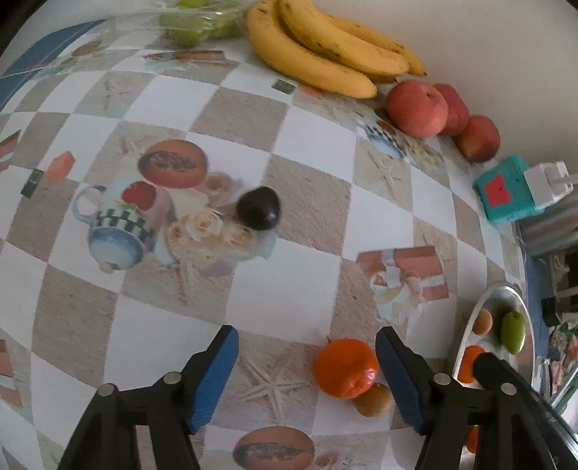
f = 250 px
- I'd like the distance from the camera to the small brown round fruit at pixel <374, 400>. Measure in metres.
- 0.119 meters.
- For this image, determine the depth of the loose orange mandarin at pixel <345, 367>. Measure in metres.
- 0.113 meters.
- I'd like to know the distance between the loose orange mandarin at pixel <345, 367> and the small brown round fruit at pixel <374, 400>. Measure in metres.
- 0.038 meters.
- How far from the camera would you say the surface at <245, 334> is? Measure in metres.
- 0.133 meters.
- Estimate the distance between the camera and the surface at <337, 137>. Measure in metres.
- 0.205 meters.
